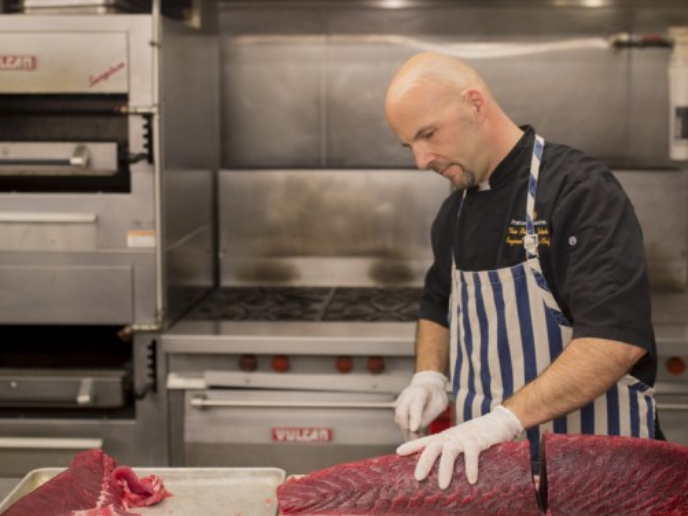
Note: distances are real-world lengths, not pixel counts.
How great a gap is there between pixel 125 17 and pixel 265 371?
117 centimetres

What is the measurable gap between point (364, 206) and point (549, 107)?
84 cm

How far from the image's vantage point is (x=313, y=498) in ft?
5.69

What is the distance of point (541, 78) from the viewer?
156 inches

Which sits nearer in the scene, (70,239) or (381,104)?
(70,239)

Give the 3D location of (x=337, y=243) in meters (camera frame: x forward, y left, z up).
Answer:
(3.98, 0.03, 0.06)

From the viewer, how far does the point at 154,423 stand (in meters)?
3.25

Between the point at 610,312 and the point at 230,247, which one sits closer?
the point at 610,312

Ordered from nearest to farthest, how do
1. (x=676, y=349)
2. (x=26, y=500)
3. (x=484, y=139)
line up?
(x=26, y=500) → (x=484, y=139) → (x=676, y=349)

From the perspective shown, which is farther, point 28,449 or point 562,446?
point 28,449

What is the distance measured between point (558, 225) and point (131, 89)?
157 centimetres

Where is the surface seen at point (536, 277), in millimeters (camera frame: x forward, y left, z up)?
(2170, -419, -44)

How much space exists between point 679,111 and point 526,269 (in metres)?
1.78

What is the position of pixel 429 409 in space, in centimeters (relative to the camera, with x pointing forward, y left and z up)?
(227, -19, -34)

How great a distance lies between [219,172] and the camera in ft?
13.0

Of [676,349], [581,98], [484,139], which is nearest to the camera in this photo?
[484,139]

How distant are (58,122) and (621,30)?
2141 mm

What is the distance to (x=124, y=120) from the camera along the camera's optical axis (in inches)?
134

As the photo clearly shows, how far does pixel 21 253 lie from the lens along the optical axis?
3225 mm

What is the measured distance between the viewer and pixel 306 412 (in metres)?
3.18

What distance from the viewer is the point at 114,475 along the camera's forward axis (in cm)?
187

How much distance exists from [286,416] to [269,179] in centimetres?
112

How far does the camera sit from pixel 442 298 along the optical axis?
2.52m
